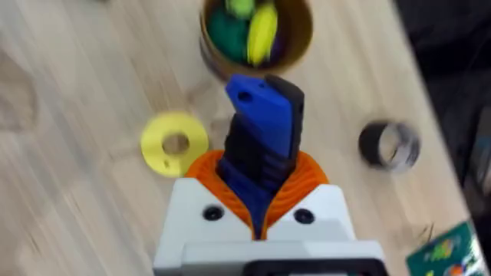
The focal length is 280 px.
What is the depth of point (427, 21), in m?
1.453
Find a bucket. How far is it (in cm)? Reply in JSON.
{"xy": [295, 24], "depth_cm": 38.0}
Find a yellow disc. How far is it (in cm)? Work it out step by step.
Location: (173, 123)
Opposite edges: (149, 166), (195, 118)
Size in the image = sqrt((195 - 149)^2 + (166 - 118)^2) = 66 px
True size: about 8.8 cm
Distance from the camera = focal length * true size / size in the image = 280 * 8.8 / 66 = 37.3 cm
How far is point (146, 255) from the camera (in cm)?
39.7
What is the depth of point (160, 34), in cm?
39.1
